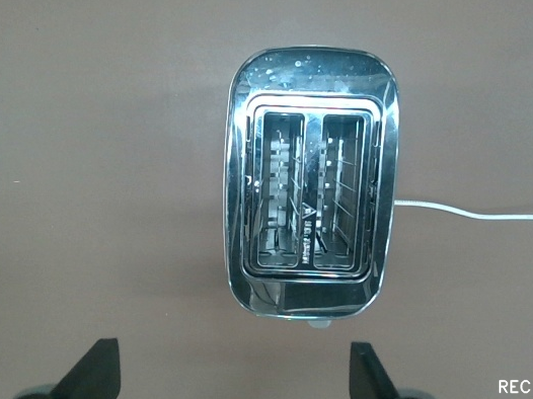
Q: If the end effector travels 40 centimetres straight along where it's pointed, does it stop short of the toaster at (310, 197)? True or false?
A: False.
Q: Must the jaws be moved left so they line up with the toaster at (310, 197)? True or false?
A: False.
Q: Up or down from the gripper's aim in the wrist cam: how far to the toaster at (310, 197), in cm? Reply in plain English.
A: 4.7 centimetres up relative to the gripper axis.
